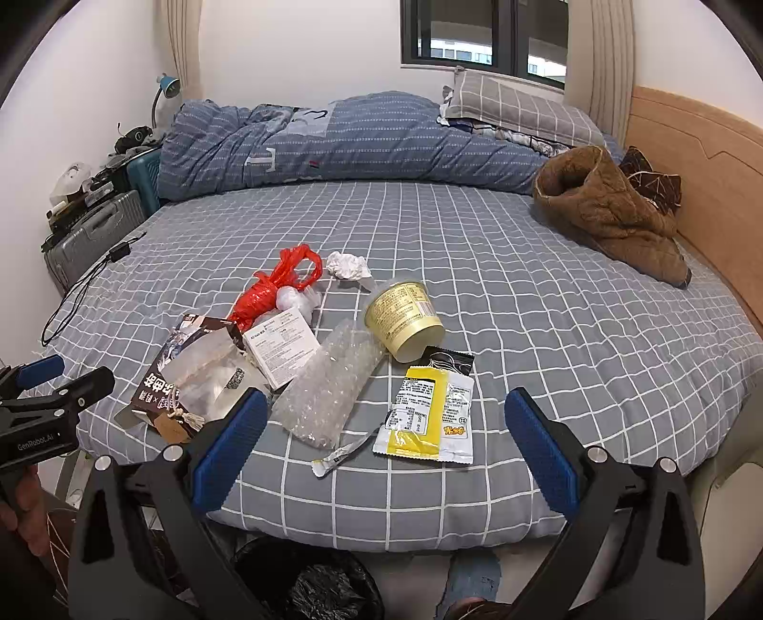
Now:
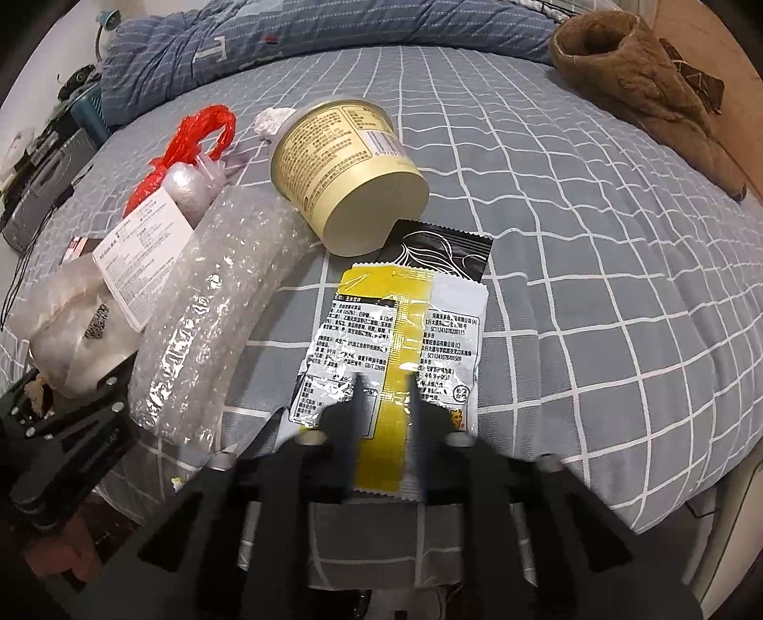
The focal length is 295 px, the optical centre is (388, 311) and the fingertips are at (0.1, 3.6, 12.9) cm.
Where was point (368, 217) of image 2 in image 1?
[416, 345]
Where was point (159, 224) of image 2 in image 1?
[294, 329]
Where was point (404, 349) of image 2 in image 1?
[434, 402]
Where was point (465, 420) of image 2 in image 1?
[462, 432]
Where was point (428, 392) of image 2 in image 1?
[447, 419]
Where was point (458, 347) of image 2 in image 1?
[461, 401]
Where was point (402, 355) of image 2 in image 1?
[434, 404]
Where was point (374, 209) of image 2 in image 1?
[420, 341]
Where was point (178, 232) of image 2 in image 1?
[307, 336]
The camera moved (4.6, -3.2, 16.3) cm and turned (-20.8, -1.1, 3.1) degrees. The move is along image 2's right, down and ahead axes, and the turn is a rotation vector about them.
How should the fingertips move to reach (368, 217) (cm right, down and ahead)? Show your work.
Same point in image 1: (416, 345)
Lens distortion: small
Without the rotation = (416, 345) rotated by (20.8, 1.1, -3.1) degrees = (421, 234)
Parallax in x = 421 − 368 = 53 px
Pixels from centre = 421 − 388 = 33 px
Depth = (focal length × move right − pixels from centre × move ahead) / parallax = (295 × 4.6 − 33 × 16.3) / 53 = (1357 − 537.9) / 53 = 819.1 / 53 = 15.5 cm
Right of the camera ≈ -1.1 cm
Down from the camera ≈ -5.1 cm
Offset = (right, down, depth) − fingertips = (-1.1, -5.1, 15.5) − (0.1, 3.6, 12.9) = (-1.2, -8.7, 2.6) cm
Between the fingers? no
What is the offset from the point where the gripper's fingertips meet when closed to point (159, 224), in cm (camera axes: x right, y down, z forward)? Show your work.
Same point in image 1: (294, 329)
Lens distortion: too large to triangulate
Depth ≈ 13.8 cm
Right of the camera ≈ -14.5 cm
Down from the camera ≈ -5.4 cm
Offset = (right, down, depth) − fingertips = (-14.5, -5.4, 13.8) − (0.1, 3.6, 12.9) = (-14.6, -9.0, 0.9) cm
Between the fingers? no
